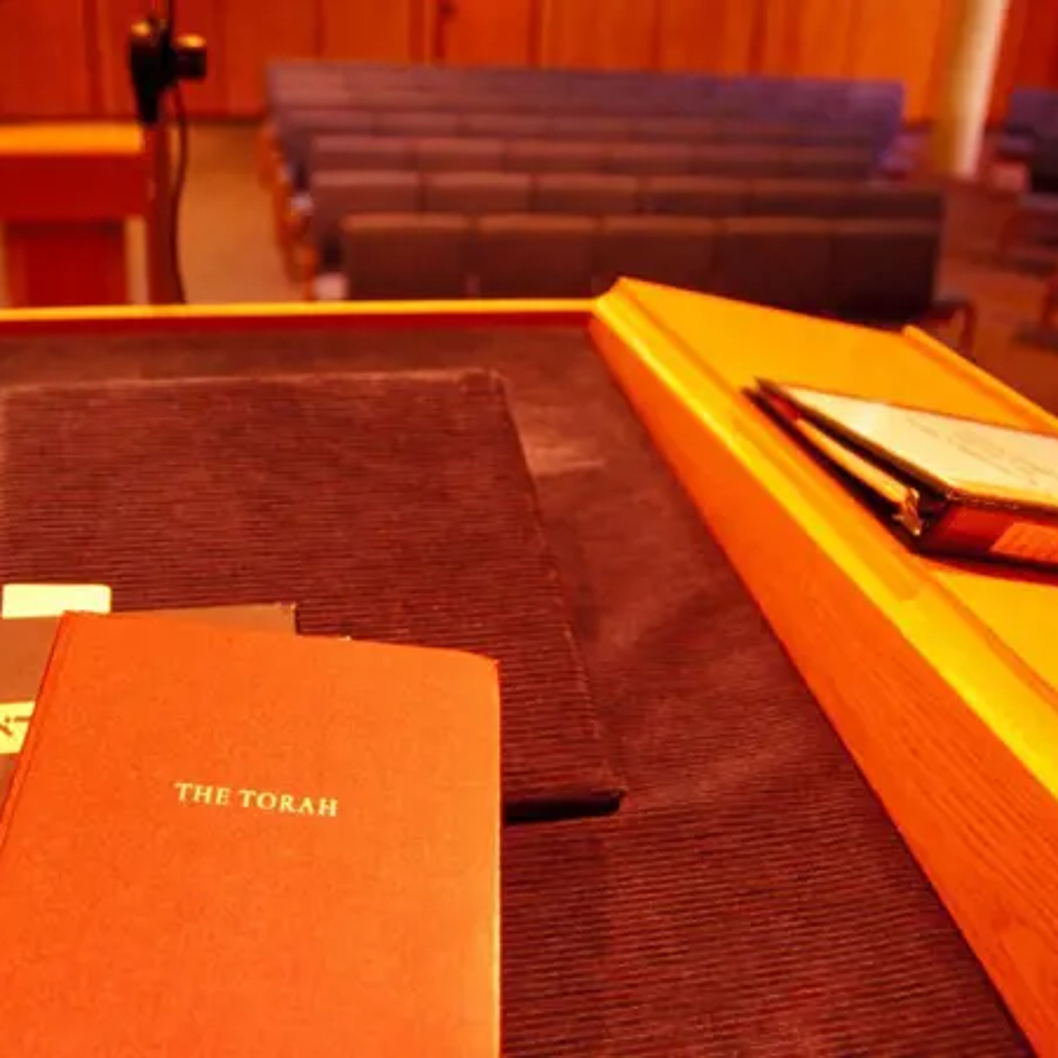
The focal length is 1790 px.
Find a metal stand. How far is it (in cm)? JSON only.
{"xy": [148, 90], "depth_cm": 468.6}
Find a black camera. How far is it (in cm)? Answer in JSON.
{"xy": [160, 62], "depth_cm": 464.9}
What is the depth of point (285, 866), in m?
2.40
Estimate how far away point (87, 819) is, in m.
2.41
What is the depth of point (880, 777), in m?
2.80
